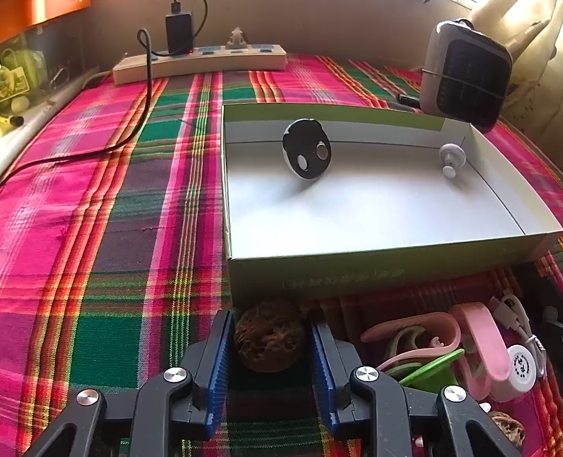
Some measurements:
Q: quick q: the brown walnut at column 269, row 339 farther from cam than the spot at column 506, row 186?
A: no
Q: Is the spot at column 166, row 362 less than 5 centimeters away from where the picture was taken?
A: no
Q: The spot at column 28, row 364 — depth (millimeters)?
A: 97 millimeters
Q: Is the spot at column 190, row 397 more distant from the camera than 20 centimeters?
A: no
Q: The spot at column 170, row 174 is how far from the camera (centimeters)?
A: 20 centimeters
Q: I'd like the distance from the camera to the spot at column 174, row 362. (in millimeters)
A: 114 millimeters
